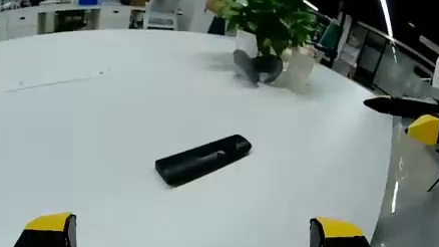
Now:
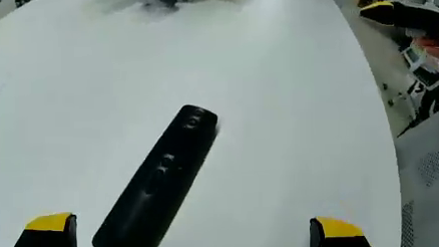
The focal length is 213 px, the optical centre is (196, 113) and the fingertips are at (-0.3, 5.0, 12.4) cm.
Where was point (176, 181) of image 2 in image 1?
[208, 164]
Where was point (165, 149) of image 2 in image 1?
[219, 148]
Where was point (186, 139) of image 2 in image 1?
[232, 149]
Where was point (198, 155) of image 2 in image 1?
[228, 159]
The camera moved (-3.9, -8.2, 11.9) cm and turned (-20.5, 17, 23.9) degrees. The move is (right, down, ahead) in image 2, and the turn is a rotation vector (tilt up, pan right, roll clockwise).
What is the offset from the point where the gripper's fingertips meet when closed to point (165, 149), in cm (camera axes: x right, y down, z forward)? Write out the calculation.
In image 1: (219, 148)
Lens distortion: small
Without the rotation = (219, 148) rotated by (20.5, -17, -23.9) degrees = (153, 73)
Disparity in y = 73 - 149 = -76 px
Pixels from centre = 73 - 113 = -40 px
Depth = (focal length * move down - pixels from centre * move ahead) / disparity = (213 * (-8.2) - (-40) * 11.9) / (-76) = (-1746.6 - (-476)) / (-76) = -1270.6 / (-76) = 16.7 cm
Right of the camera = (x - centre x) * depth / focal length = (165 - 196) * 16.7 / 213 = -2.4 cm
Down from the camera = (y - centre y) * depth / focal length = (149 - 113) * 16.7 / 213 = 2.8 cm
From the fingertips = (right, down, depth) - fingertips = (-2.4, 2.8, 16.7) - (-0.3, 5.0, 12.4) = (-2.1, -2.2, 4.3) cm
Would closing now pinch that exact spot? no
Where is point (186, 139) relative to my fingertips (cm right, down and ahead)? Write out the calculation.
In image 1: (232, 149)
Lens distortion: small
Without the rotation = (232, 149) rotated by (20.5, -17, -23.9) degrees = (165, 69)
Disparity in y = 69 - 139 = -70 px
Pixels from centre = 69 - 113 = -44 px
Depth = (focal length * move down - pixels from centre * move ahead) / disparity = (213 * (-8.2) - (-44) * 11.9) / (-70) = (-1746.6 - (-523.6)) / (-70) = -1223 / (-70) = 17.5 cm
Right of the camera = (x - centre x) * depth / focal length = (186 - 196) * 17.5 / 213 = -0.8 cm
Down from the camera = (y - centre y) * depth / focal length = (139 - 113) * 17.5 / 213 = 2.1 cm
From the fingertips = (right, down, depth) - fingertips = (-0.8, 2.1, 17.5) - (-0.3, 5.0, 12.4) = (-0.5, -2.9, 5.1) cm
Would closing now pinch that exact spot? no
